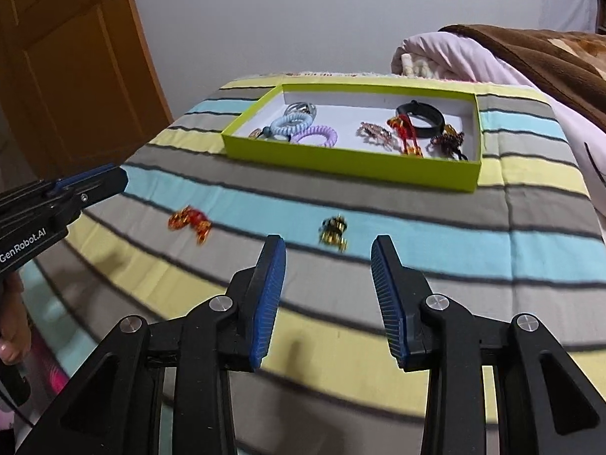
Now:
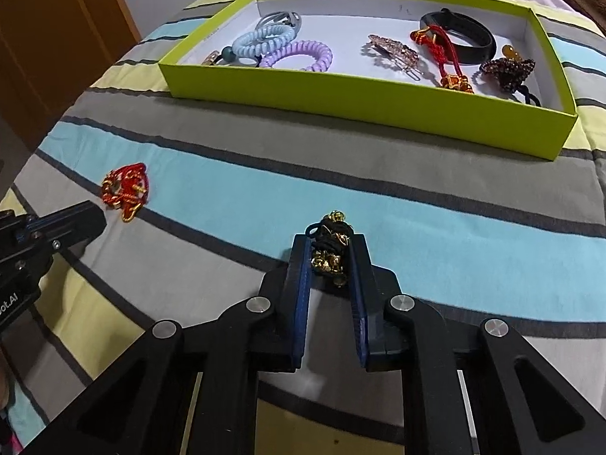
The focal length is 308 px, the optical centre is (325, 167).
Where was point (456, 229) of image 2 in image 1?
[405, 229]
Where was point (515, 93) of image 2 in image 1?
[453, 154]
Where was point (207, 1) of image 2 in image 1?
[239, 84]
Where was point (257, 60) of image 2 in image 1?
[288, 137]
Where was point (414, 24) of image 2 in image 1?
[392, 112]
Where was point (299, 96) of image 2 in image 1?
[317, 161]
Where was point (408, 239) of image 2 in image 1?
[378, 234]
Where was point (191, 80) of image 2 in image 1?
[243, 147]
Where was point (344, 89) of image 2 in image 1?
[344, 157]
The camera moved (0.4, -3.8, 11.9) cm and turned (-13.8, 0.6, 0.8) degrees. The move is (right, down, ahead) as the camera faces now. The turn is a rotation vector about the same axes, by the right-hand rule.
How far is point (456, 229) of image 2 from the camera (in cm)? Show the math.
Same point in image 1: (405, 229)
Lens distortion: too large to triangulate
Depth by eye ≈ 12.7 cm
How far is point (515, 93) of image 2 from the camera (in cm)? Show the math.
Same point in image 1: (453, 154)
Lens distortion: too large to triangulate
Depth by eye ≈ 17.4 cm
